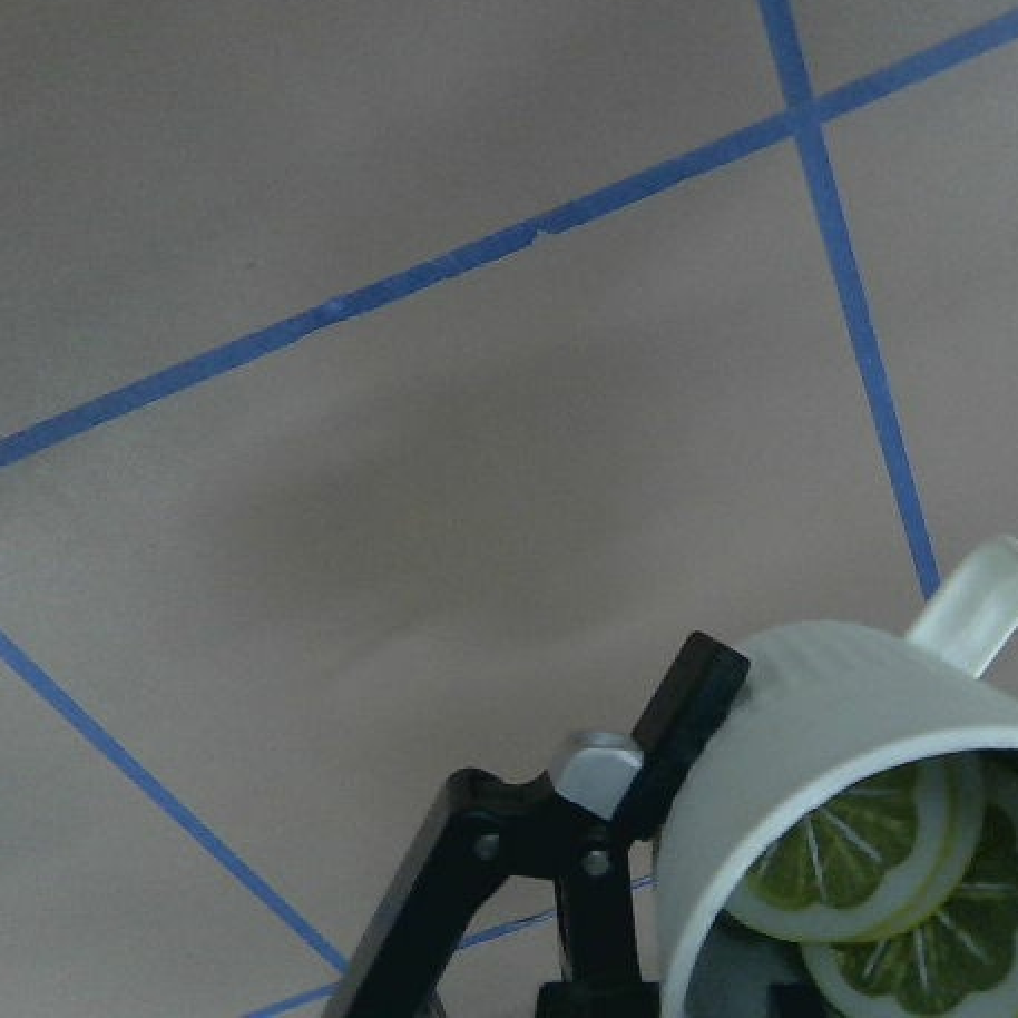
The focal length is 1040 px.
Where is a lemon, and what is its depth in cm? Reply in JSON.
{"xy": [876, 856], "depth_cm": 22.0}
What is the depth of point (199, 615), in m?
0.463
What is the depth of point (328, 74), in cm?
34.3
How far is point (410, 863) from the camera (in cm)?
21.4
